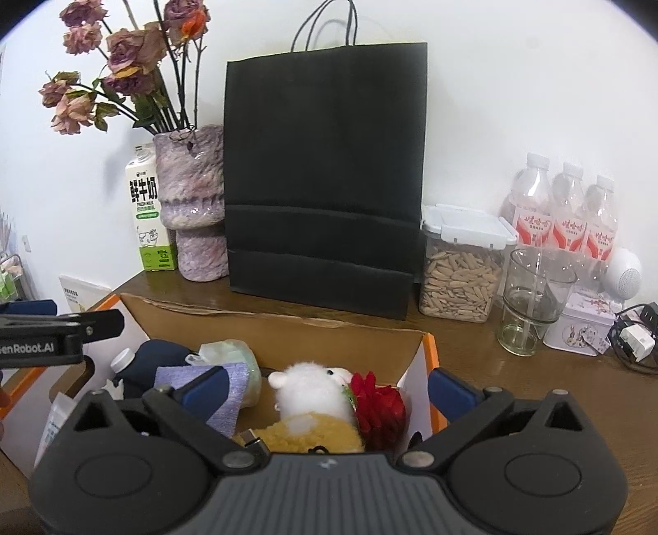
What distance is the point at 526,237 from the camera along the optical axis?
331mm

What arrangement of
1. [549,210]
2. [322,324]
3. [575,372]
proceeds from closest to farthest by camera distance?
[322,324]
[575,372]
[549,210]

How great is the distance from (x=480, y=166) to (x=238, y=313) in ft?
1.206

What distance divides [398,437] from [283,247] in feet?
0.889

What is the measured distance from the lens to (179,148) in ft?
1.136

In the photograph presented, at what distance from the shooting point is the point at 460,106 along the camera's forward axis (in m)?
0.330

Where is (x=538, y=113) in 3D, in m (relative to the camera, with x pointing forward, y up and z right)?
(0.292, 0.254, 0.290)

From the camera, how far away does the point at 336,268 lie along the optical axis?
1.242 ft

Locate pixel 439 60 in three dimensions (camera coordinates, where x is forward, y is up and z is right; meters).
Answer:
(0.303, 0.321, 0.148)

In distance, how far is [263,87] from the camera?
0.297 meters

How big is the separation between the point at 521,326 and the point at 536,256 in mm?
90

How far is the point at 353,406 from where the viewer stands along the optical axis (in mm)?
207

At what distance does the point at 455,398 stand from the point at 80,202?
3.215ft

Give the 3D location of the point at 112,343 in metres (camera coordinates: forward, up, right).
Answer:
(0.266, -0.050, -0.233)

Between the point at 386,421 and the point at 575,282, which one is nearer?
the point at 386,421

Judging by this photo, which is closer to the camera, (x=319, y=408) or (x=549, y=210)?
(x=319, y=408)

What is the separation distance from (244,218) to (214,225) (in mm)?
78

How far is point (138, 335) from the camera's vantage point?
300mm

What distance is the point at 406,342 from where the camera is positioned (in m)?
0.246

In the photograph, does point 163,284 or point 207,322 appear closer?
point 207,322

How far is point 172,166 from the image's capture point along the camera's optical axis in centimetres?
35.7

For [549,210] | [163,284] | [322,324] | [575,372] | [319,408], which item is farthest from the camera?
[163,284]

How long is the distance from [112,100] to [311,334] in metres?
0.482
